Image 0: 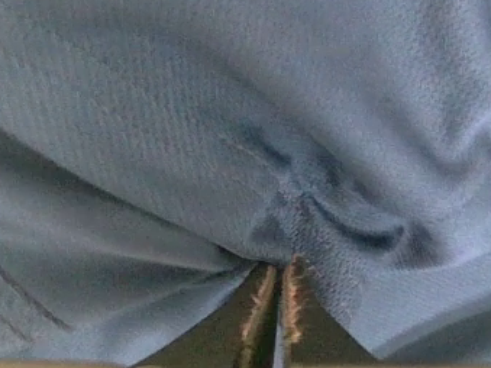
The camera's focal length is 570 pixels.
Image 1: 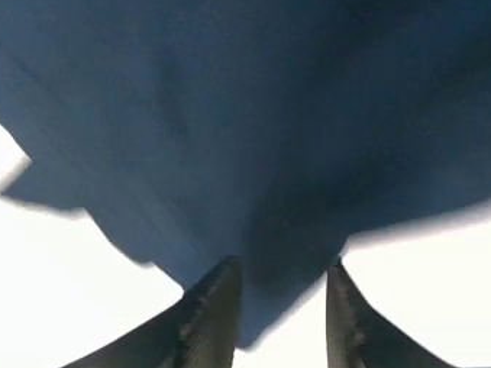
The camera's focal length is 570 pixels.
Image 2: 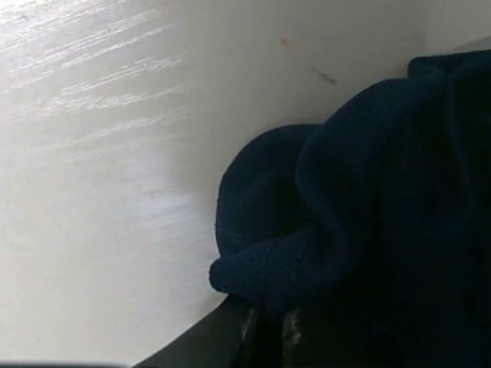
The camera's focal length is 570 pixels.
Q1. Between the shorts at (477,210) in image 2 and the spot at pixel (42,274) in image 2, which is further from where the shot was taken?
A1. spot at pixel (42,274) in image 2

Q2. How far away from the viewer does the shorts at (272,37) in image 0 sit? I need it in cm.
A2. 11.6

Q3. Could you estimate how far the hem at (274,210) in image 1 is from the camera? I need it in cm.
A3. 16.3

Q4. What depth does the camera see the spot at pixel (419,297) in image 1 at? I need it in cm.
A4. 17.8

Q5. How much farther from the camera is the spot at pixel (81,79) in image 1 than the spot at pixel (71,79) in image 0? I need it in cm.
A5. 3.4

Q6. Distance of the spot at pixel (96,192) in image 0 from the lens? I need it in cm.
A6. 13.0

